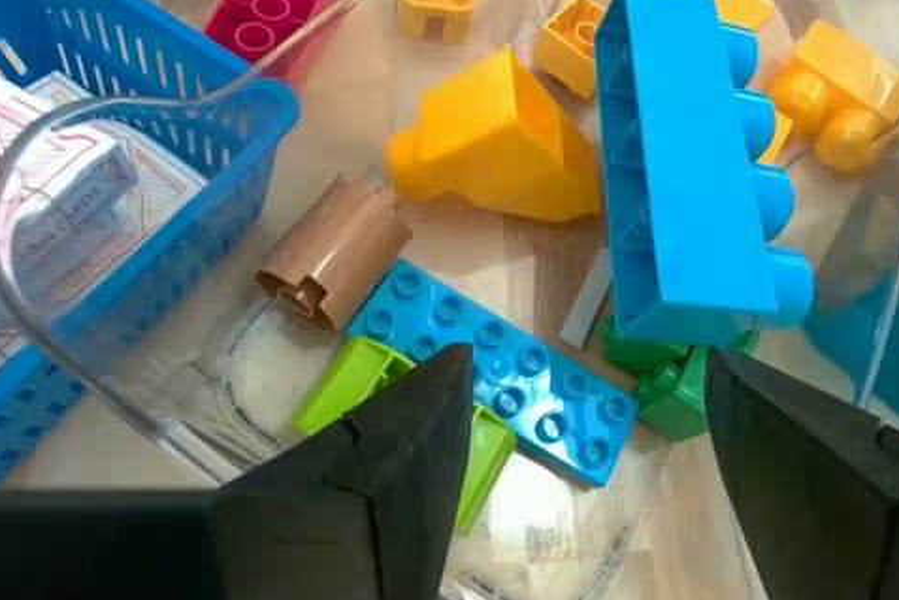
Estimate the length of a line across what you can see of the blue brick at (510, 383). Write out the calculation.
Physical size ≈ 9.6 cm
Endpoints: (370, 299), (621, 449)
Size in pixels = √((621 - 370)² + (449 - 299)²) = 292 px
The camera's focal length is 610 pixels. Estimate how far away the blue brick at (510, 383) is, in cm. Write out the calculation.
Distance = focal length · physical size / size in pixels = 610 · 9.6 / 292 = 20.1 cm
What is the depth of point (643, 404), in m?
0.213
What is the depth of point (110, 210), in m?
0.168
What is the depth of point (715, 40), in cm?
22.1
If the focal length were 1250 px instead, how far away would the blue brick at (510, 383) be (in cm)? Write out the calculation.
Distance = focal length · physical size / size in pixels = 1250 · 9.6 / 292 = 41.1 cm
